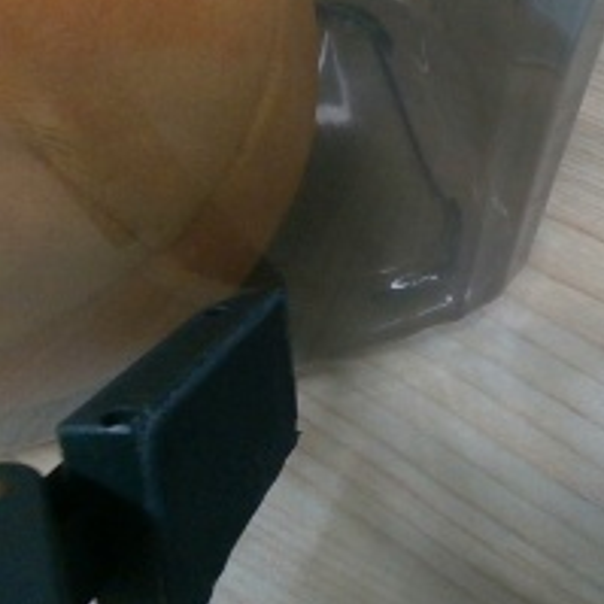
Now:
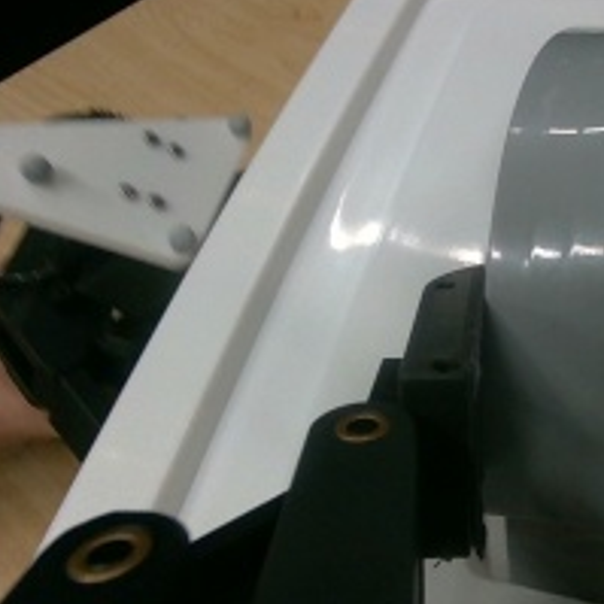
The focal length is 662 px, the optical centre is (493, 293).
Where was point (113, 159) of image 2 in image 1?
out of view
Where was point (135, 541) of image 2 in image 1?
on the gripper
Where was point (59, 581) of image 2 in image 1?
on the gripper
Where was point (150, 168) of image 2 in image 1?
out of view
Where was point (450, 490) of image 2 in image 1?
on the gripper
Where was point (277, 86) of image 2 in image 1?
out of view
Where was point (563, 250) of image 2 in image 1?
out of view
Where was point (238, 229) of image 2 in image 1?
out of view
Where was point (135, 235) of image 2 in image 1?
out of view
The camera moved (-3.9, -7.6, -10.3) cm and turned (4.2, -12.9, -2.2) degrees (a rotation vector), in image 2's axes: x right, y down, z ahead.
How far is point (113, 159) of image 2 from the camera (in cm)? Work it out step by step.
Same point in image 1: out of view, so can't triangulate
Depth by eye ≈ 16.7 cm
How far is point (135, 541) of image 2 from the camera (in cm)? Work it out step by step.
Same point in image 1: it moves with the camera, so can't triangulate
Depth by eye ≈ 5.8 cm
